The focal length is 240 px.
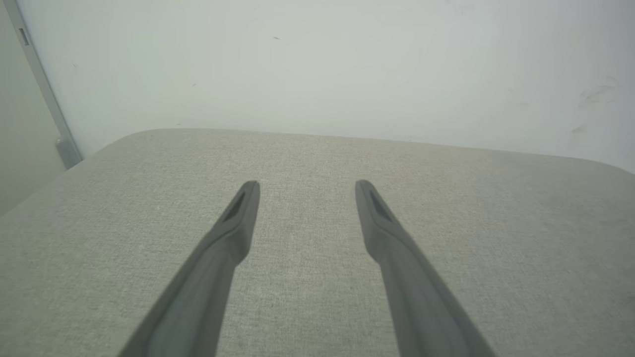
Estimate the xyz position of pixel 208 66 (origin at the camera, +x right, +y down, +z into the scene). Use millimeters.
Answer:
(-267, -255, 602)

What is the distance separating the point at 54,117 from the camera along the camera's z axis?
2.204 ft

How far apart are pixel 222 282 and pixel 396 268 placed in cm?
5.0

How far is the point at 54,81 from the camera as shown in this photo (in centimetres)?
63.6

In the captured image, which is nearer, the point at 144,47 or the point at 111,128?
the point at 144,47

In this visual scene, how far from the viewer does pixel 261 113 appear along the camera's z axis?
2.165 ft

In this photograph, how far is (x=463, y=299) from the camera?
0.21m

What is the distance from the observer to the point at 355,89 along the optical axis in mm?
619

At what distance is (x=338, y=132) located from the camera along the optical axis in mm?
679

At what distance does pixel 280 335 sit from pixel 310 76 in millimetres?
557

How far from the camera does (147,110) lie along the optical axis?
67.0 cm

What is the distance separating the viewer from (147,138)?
45.7 centimetres

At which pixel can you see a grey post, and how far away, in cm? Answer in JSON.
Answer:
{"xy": [44, 93], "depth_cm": 63.6}

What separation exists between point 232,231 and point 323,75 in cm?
58.4

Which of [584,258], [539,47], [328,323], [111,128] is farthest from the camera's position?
[111,128]

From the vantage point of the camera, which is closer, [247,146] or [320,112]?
[247,146]

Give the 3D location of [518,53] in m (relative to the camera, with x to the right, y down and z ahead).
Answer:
(0.486, -0.277, 0.565)

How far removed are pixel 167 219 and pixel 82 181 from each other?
0.582 ft
